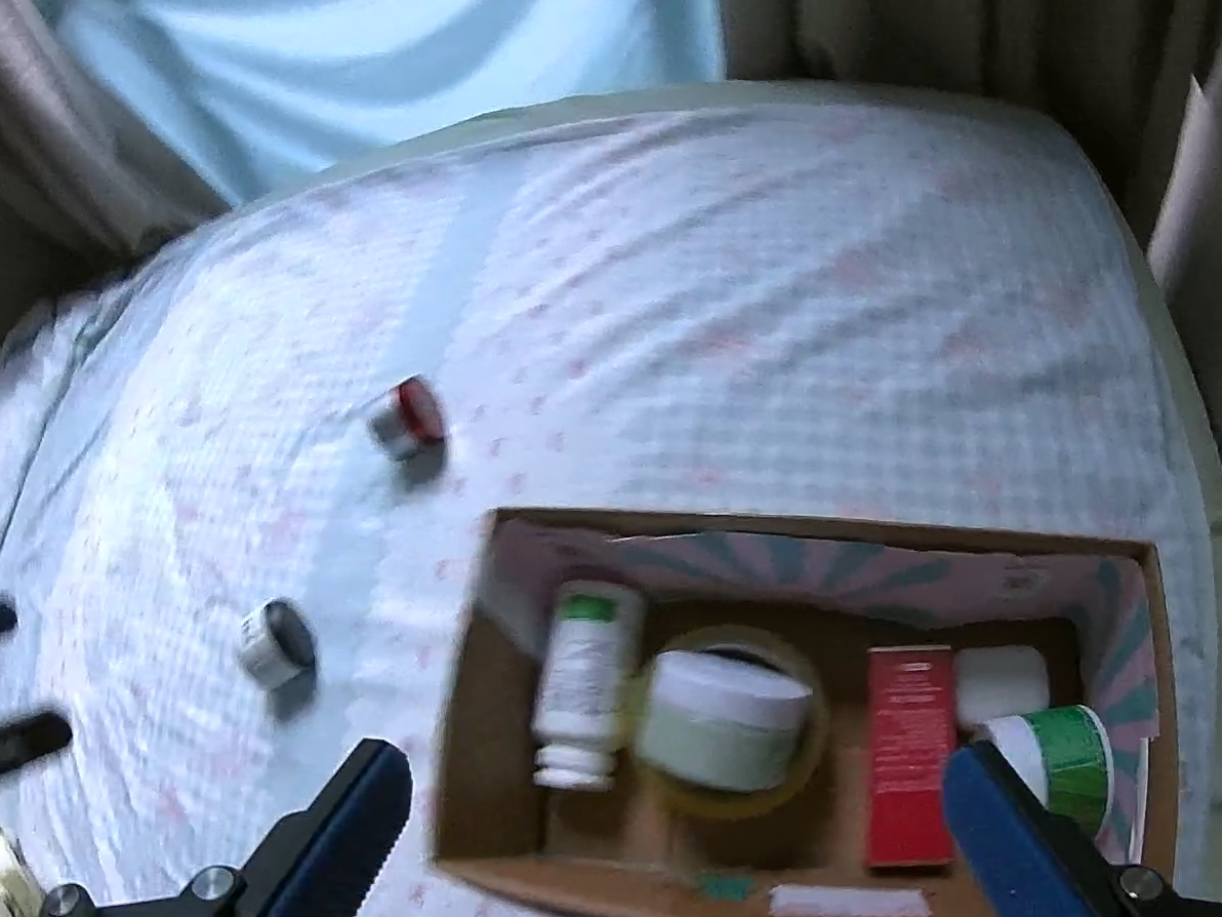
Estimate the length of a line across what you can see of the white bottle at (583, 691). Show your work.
Physical size ≈ 10.2 cm
Edges: (568, 789), (601, 582)
Size in pixels = √((601 − 568)² + (789 − 582)²) = 210 px
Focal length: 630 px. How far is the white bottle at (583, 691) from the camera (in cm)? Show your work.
Distance = focal length × physical size ÷ size in pixels = 630 × 10.2 ÷ 210 = 30.6 cm
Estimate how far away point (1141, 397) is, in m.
0.321
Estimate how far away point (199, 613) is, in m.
0.414
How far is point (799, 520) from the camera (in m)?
0.259
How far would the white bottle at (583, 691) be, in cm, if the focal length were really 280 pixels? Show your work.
Distance = focal length × physical size ÷ size in pixels = 280 × 10.2 ÷ 210 = 13.6 cm
